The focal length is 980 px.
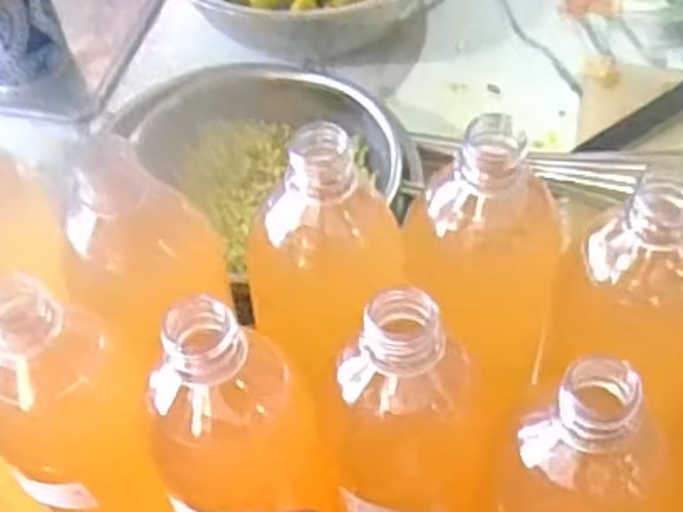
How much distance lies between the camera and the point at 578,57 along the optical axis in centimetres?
84.0

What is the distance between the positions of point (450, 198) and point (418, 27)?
18.29 inches

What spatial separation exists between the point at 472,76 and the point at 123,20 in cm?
33.3

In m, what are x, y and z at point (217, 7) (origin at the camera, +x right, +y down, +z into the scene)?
(-0.102, -0.203, 0.830)

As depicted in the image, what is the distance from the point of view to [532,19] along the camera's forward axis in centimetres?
86.7

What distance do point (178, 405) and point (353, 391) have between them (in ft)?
0.236

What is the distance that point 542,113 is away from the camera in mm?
799

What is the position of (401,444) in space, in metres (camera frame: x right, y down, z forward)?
(0.025, 0.078, 0.402)

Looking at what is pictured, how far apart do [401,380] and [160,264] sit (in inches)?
5.62

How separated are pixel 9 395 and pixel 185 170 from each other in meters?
0.336

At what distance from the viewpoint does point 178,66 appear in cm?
87.7

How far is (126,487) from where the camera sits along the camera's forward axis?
0.481 metres

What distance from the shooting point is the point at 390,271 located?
1.571 ft

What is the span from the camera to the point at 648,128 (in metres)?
0.754

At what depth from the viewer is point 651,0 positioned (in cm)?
83.9

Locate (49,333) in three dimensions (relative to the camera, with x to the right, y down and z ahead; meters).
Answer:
(-0.118, 0.032, 0.396)

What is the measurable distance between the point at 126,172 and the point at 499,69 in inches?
18.16

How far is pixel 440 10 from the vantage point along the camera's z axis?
0.888m
